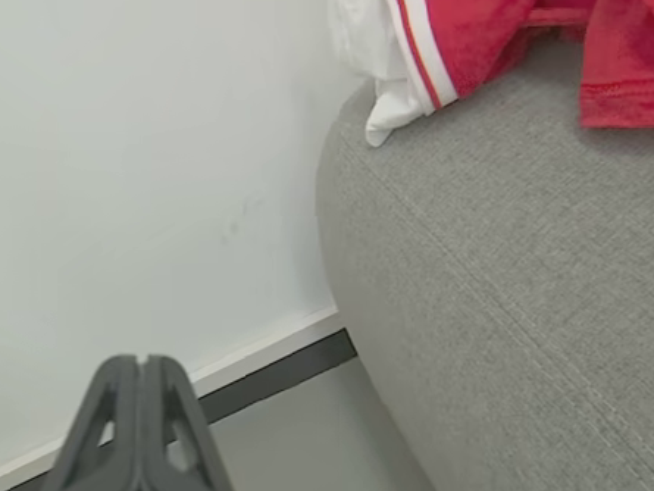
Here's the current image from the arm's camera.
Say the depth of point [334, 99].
649 mm

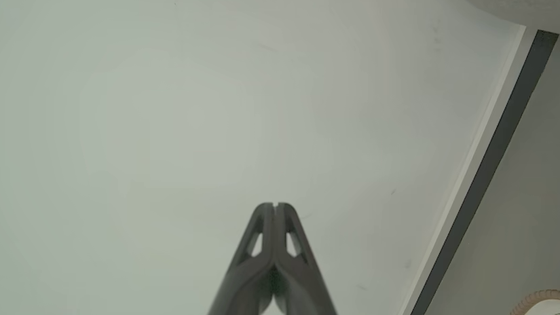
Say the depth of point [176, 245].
702 mm

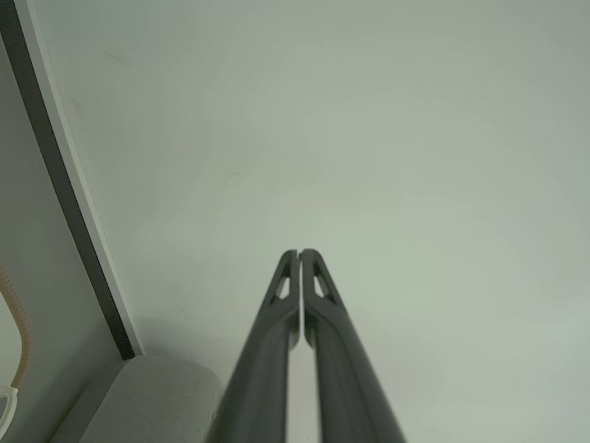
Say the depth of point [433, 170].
599 mm

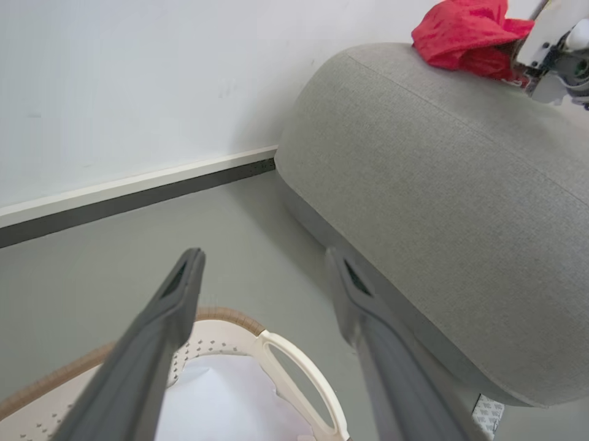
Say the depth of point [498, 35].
398 mm

